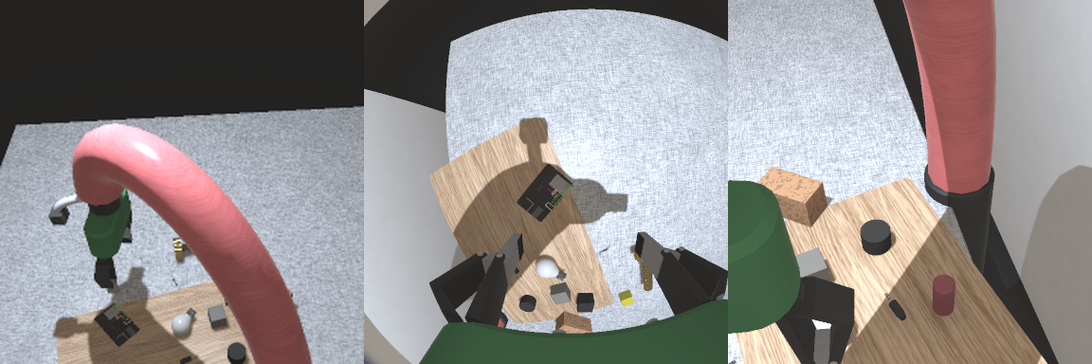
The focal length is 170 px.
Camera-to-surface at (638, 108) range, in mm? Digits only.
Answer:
243
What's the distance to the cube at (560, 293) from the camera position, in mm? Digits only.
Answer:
273
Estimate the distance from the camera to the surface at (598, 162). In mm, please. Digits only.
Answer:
264
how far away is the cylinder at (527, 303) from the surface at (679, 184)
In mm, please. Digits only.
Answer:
382
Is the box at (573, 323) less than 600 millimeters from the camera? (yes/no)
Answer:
yes
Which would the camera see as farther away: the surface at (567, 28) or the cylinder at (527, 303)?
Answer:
cylinder at (527, 303)
